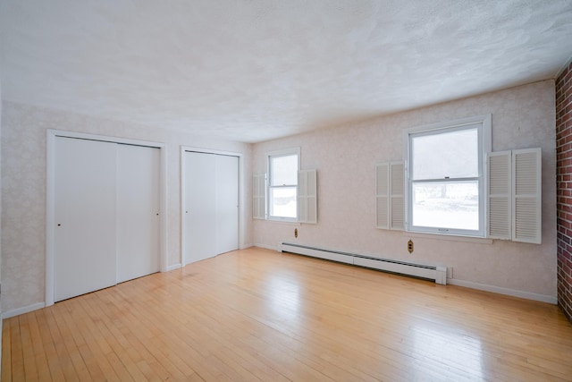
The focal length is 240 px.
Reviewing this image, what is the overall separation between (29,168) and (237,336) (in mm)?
3299

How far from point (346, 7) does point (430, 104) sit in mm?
2538

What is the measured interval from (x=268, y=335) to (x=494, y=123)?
373 centimetres

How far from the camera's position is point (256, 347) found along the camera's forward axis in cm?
216

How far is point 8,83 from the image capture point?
2.49 m

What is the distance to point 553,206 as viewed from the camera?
9.17 feet

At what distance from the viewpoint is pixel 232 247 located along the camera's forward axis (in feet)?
18.5

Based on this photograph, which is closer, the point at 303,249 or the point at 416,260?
the point at 416,260

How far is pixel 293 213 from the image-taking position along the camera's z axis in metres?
5.40

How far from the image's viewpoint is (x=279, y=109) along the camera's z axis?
11.6ft

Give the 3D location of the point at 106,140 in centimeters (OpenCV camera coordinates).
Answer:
(-272, -77, 366)

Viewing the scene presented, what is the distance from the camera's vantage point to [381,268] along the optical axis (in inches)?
157

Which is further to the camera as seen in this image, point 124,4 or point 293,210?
point 293,210

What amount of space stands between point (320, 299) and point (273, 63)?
2.78 metres

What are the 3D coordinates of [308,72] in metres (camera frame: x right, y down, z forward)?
(0.23, -1.20, 2.45)

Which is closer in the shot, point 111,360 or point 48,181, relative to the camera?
point 111,360

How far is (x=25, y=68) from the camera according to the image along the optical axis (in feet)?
7.34

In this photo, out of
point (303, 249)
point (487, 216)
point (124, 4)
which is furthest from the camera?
point (303, 249)

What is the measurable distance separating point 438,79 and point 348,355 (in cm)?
295

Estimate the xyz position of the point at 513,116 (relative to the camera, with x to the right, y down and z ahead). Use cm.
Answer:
(283, -92, 300)

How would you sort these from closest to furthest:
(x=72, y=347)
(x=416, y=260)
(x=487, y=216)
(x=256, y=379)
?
1. (x=256, y=379)
2. (x=72, y=347)
3. (x=487, y=216)
4. (x=416, y=260)

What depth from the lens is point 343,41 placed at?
1.93 metres

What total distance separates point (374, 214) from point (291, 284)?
181 cm
